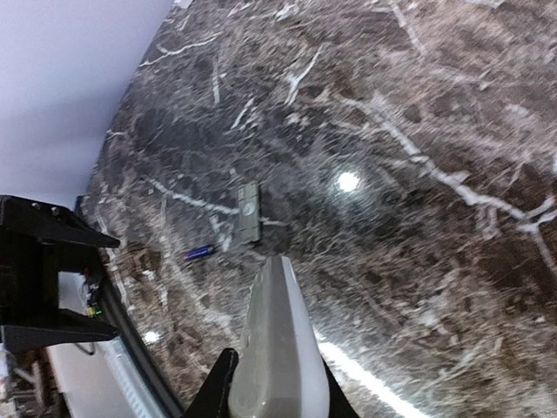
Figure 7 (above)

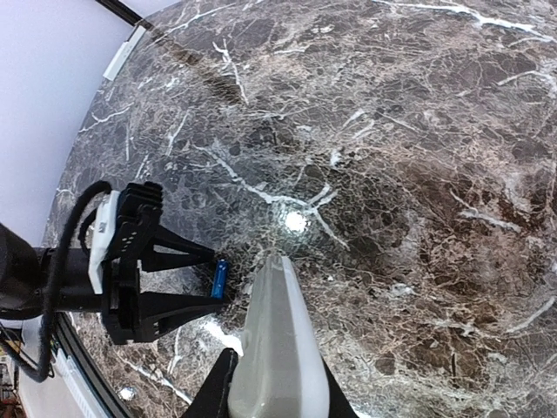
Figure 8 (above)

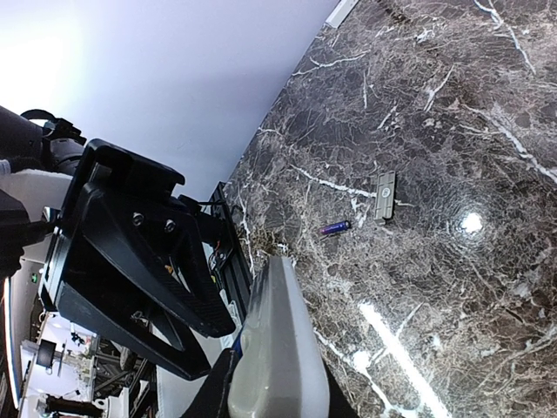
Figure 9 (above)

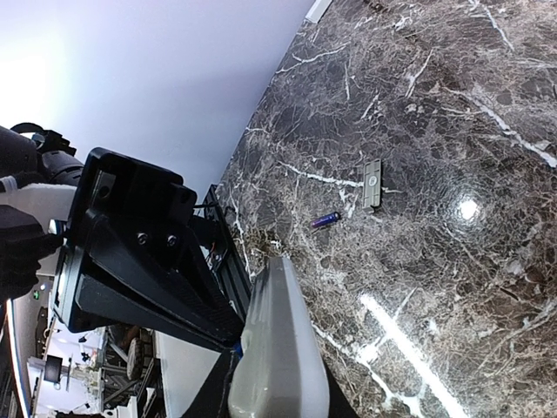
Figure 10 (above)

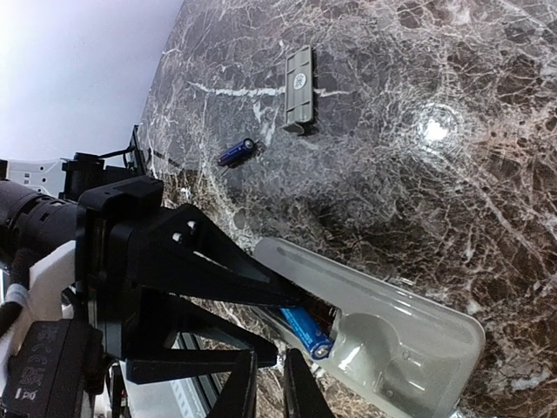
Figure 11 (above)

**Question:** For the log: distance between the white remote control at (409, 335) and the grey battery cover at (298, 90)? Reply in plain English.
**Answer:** I get 151 millimeters.

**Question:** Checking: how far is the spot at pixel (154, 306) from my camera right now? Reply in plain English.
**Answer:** 158 millimeters or so.

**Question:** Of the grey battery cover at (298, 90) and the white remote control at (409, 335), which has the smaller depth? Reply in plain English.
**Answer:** That's the white remote control.

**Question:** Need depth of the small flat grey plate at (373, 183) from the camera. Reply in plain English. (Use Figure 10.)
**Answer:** Around 309 millimeters.

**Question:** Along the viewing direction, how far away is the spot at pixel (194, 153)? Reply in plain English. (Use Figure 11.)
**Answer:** It's 309 millimeters away.

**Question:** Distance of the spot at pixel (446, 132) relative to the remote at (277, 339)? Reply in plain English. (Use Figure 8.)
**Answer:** It comes to 211 millimeters.

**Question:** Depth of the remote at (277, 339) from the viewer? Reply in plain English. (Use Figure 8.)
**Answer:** That's 67 millimeters.

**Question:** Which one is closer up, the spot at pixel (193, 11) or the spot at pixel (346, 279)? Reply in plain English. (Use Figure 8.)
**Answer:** The spot at pixel (346, 279) is closer.

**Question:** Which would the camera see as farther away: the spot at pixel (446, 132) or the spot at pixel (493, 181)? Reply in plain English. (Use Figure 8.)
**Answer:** The more distant is the spot at pixel (446, 132).

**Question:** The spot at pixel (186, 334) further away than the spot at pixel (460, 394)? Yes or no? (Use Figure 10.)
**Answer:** no

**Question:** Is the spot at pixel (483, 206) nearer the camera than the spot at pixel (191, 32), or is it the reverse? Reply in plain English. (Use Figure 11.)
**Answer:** The spot at pixel (483, 206) is closer.

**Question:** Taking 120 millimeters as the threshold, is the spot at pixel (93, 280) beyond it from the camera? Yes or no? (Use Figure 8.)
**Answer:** yes

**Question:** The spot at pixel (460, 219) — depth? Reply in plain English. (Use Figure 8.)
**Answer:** Somewhere near 181 millimeters.

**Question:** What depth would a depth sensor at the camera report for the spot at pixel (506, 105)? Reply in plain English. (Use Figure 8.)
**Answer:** Close to 175 millimeters.

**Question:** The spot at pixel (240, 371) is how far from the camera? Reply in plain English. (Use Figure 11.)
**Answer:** Approximately 76 millimeters.

